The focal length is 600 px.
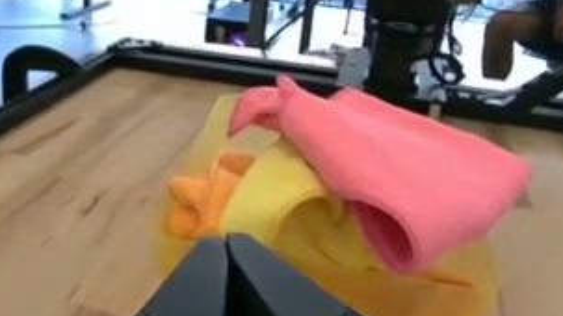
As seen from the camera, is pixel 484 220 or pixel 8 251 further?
pixel 8 251

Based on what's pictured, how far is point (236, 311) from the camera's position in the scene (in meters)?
0.088

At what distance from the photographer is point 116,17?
427.3 centimetres

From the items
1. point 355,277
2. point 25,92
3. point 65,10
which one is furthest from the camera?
point 65,10

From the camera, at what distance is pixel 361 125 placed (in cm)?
33.5

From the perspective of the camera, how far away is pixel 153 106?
2.234ft

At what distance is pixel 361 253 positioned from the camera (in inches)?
13.08

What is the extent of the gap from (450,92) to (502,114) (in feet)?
0.205

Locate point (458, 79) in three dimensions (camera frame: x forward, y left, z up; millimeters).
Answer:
(808, -215, 99)

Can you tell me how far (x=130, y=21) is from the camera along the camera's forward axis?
4.166 meters

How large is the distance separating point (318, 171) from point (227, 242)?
0.205 metres

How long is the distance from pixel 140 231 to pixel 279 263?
36.5 cm

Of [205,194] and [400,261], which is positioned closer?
[400,261]

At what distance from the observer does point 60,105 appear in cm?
65.1

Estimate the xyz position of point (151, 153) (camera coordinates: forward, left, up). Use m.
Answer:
(0.565, 0.125, 0.005)

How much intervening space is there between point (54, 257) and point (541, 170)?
46.5 centimetres

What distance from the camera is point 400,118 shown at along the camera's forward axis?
405 millimetres
